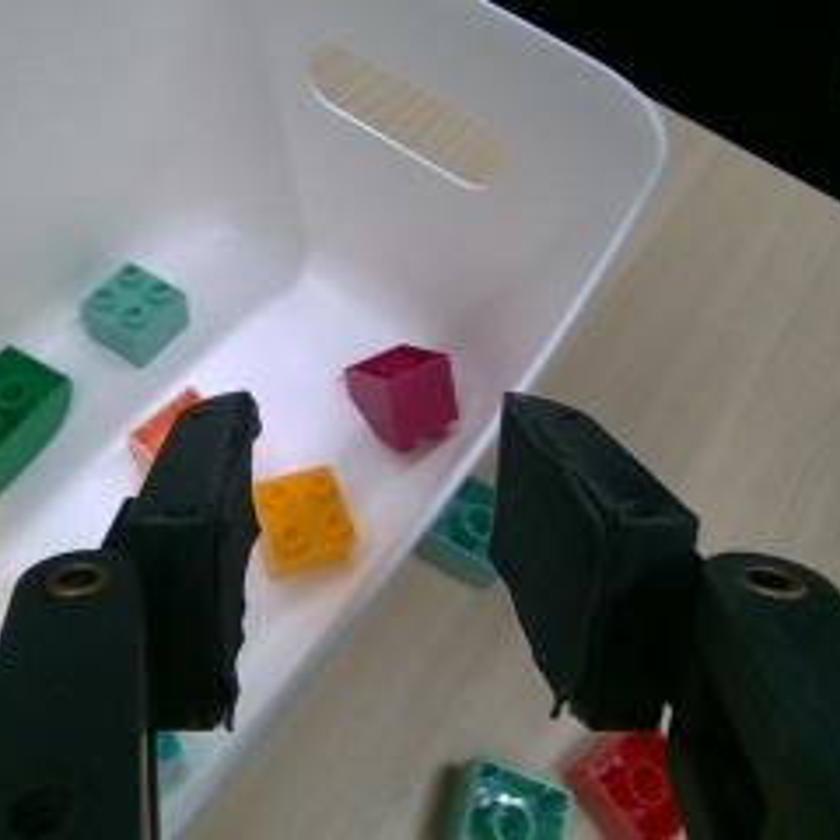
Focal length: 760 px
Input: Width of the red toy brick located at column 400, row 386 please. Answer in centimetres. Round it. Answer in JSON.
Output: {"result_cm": 4}
